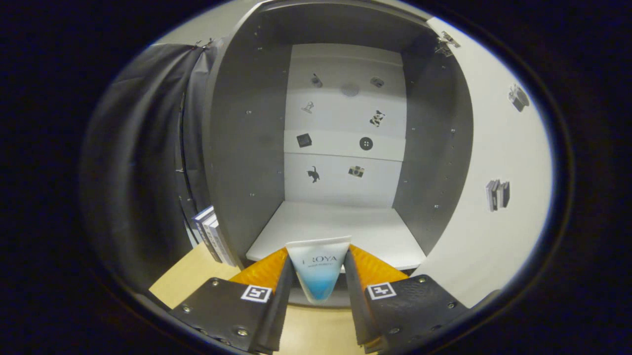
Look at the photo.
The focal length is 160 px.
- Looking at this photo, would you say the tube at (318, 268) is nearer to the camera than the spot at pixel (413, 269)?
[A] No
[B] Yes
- B
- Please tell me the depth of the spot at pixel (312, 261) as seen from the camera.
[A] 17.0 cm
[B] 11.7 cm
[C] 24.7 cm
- B
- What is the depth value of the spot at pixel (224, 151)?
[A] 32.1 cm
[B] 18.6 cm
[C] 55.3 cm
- B
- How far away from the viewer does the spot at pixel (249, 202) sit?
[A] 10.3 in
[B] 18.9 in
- A
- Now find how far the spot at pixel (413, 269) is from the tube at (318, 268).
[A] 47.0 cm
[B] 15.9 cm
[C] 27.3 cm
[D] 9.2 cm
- C
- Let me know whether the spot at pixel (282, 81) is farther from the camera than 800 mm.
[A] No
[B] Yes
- A
